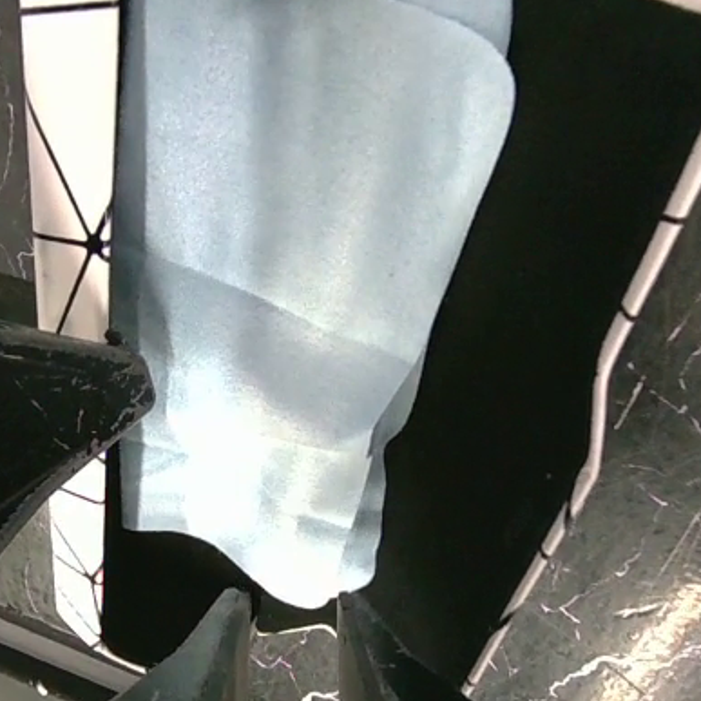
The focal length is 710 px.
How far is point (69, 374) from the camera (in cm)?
11.0
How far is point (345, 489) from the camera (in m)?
0.140
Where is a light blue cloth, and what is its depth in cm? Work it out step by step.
Location: (312, 138)
Edge pixels: (110, 286), (439, 302)
Size in the image = √((439 − 110)² + (302 − 286)²) = 329 px
Actual size ≈ 5.8 cm
Distance = focal length × actual size ÷ size in the image = 710 × 5.8 ÷ 329 = 12.5 cm
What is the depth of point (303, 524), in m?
0.144
